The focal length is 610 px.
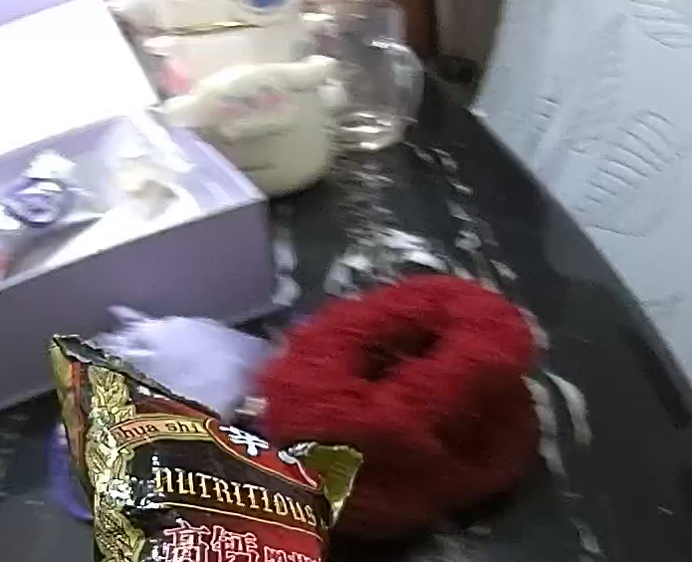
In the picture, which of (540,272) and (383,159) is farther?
(383,159)

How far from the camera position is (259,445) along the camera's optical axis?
0.107 metres

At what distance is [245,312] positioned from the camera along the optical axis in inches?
11.26

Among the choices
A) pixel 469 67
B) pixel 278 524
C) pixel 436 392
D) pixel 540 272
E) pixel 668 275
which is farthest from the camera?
pixel 469 67

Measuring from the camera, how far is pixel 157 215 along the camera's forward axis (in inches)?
14.96

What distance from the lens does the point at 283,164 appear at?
0.376 meters

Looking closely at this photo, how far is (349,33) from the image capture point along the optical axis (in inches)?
15.98

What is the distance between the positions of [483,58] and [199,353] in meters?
3.556

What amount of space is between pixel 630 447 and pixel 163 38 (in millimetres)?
339

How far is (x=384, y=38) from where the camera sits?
41.6 centimetres

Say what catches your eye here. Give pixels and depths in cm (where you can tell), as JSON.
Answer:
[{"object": "glass mug", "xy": [369, 73]}, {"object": "dark snack packet marked NUTRITIOUS", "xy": [210, 561], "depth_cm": 8.0}]

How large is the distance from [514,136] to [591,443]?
17.80 inches

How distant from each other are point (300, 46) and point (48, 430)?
0.260 m

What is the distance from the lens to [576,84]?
1.665ft

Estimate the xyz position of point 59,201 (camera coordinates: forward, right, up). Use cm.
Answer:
(36.4, -18.0, 5.8)

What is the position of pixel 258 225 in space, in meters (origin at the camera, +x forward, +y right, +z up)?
(0.271, -0.038, 0.025)

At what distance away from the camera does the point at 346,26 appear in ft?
1.320

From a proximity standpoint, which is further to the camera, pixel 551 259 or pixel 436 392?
pixel 551 259
